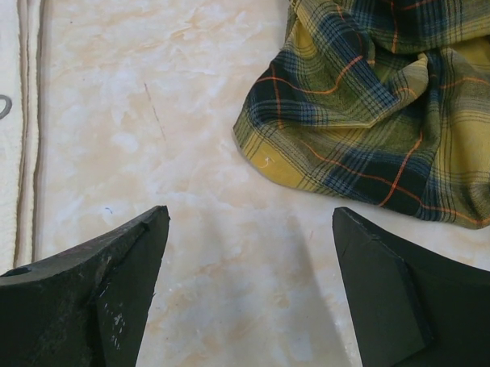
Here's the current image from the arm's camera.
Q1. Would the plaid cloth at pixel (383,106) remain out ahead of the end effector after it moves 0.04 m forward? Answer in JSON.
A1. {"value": true}

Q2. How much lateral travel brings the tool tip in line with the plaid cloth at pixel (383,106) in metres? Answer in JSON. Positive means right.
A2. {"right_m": 0.089}

